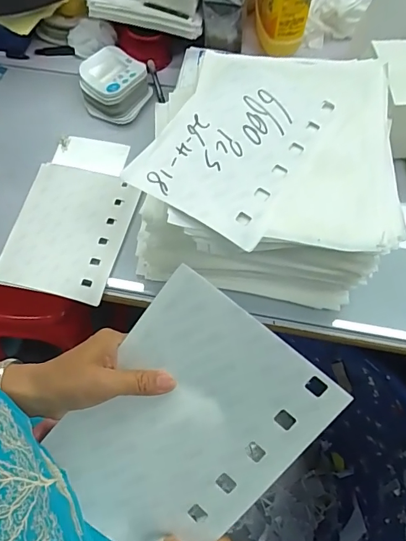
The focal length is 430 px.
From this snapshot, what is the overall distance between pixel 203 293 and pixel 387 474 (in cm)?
70.1

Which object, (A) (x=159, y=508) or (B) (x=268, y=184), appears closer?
(A) (x=159, y=508)

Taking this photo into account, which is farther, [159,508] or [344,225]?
[344,225]

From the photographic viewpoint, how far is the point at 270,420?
34.0 cm

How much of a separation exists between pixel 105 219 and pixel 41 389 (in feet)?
1.242

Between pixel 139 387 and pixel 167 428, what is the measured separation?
0.046 m

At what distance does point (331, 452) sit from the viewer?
104.7 centimetres

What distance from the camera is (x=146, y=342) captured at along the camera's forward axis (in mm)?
346

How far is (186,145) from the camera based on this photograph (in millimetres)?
498

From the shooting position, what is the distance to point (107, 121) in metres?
0.747

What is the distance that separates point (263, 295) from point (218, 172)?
19.6 centimetres

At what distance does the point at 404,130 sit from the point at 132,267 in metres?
0.442

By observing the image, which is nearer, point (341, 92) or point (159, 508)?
point (159, 508)

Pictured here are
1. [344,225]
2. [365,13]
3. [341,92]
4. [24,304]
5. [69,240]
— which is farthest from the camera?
[24,304]

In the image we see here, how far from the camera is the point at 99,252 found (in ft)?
2.076

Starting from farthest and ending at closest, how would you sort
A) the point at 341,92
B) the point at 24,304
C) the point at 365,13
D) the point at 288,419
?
the point at 24,304 > the point at 365,13 > the point at 341,92 > the point at 288,419

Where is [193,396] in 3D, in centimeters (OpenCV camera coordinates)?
(-0.8, 10.6, 34.7)

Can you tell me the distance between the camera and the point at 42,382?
326mm

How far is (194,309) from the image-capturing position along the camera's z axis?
34.0 centimetres

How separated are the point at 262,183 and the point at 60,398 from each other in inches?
12.03

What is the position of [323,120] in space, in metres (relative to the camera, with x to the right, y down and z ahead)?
(0.136, -0.169, 0.524)

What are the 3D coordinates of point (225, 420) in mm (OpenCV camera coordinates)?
(19, 126, 344)

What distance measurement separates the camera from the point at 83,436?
34.7cm
